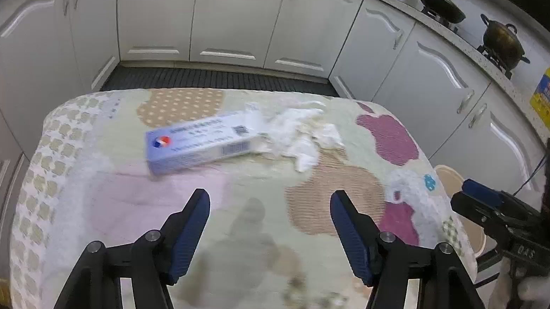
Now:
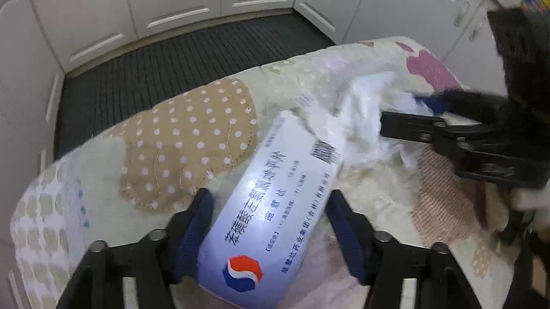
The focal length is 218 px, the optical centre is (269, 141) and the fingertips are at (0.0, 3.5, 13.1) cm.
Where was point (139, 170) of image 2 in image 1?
[148, 109]
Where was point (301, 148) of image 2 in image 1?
[230, 123]
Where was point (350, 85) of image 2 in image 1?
[284, 111]
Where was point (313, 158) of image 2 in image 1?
[231, 129]
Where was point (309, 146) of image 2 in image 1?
[235, 125]
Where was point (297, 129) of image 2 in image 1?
[237, 118]
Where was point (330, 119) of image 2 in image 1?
[260, 122]
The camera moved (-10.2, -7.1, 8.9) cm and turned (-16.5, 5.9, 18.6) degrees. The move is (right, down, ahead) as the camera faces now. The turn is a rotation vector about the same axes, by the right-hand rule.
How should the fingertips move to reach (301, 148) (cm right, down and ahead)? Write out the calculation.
Same point in image 1: (230, 123)
Lens distortion: small
Without the rotation = (230, 123) rotated by (16.5, -5.9, -18.6) degrees = (189, 75)
Shift in x = 189 - 301 = -112 px
Pixels from centre = 189 - 269 = -80 px
Depth = (focal length × move right - pixels from centre × move ahead) / shift = (218 × (-10.2) - (-80) × 8.9) / (-112) = (-2223.6 - (-712)) / (-112) = -1511.6 / (-112) = 13.5 cm
Right of the camera = (x - centre x) × depth / focal length = (301 - 269) × 13.5 / 218 = 2.0 cm
Down from the camera = (y - centre y) × depth / focal length = (148 - 141) × 13.5 / 218 = 0.4 cm
Offset = (right, down, depth) - fingertips = (2.0, 0.4, 13.5) - (0.0, 3.5, 13.1) = (2.0, -3.1, 0.4) cm
Is that point where the fingertips would close? no
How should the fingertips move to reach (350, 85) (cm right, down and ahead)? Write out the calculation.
Same point in image 1: (284, 111)
Lens distortion: small
Without the rotation = (284, 111) rotated by (16.5, -5.9, -18.6) degrees = (240, 44)
Shift in x = 240 - 350 = -110 px
Pixels from centre = 240 - 269 = -29 px
Depth = (focal length × move right - pixels from centre × move ahead) / shift = (218 × (-10.2) - (-29) × 8.9) / (-110) = (-2223.6 - (-258.1)) / (-110) = -1965.5 / (-110) = 17.9 cm
Right of the camera ≈ 7.2 cm
Down from the camera ≈ -5.0 cm
Offset = (right, down, depth) - fingertips = (7.2, -5.0, 17.9) - (0.0, 3.5, 13.1) = (7.2, -8.5, 4.8) cm
Is that point where the fingertips would close? no
